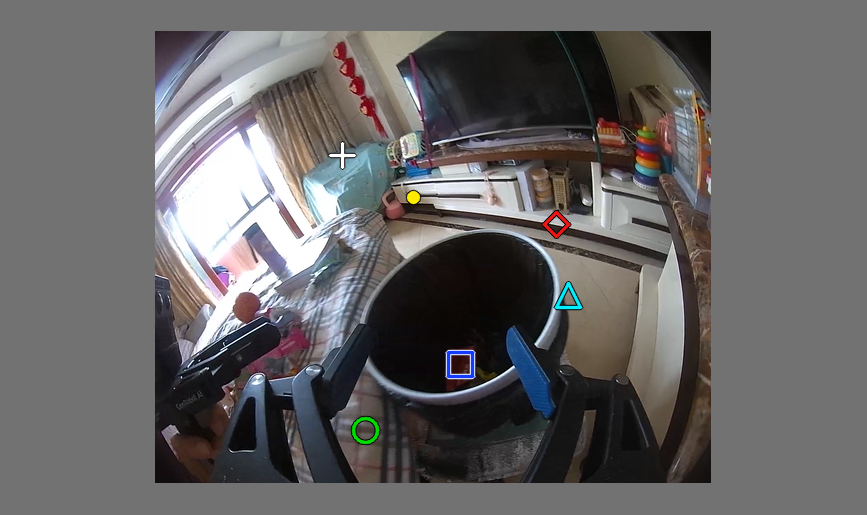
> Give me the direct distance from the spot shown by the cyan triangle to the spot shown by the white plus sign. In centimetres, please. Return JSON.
{"value_cm": 229.8}
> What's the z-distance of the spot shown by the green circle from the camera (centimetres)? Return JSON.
{"value_cm": 14.7}
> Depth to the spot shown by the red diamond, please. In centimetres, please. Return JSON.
{"value_cm": 89.2}
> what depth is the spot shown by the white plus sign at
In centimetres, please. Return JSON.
{"value_cm": 186.6}
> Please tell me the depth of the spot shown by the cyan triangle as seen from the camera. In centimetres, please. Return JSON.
{"value_cm": 68.6}
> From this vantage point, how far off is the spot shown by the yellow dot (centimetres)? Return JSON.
{"value_cm": 161.6}
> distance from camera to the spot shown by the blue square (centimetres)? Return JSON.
{"value_cm": 27.4}
